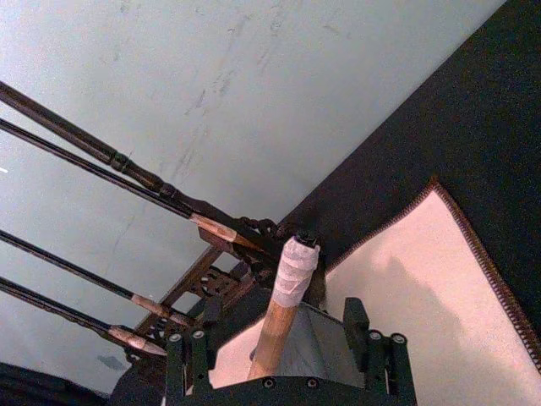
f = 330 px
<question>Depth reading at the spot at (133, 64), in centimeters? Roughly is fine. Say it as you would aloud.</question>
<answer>Thirty-six centimetres</answer>
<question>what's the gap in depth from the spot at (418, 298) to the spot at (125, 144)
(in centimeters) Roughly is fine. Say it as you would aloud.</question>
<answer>Twenty-one centimetres</answer>
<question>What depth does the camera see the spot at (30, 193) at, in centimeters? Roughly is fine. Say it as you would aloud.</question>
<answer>Forty-nine centimetres</answer>
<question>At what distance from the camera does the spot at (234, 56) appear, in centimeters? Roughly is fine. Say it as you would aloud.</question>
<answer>Thirty-five centimetres</answer>
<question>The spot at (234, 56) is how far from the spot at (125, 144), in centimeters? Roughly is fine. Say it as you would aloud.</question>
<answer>Eighteen centimetres</answer>
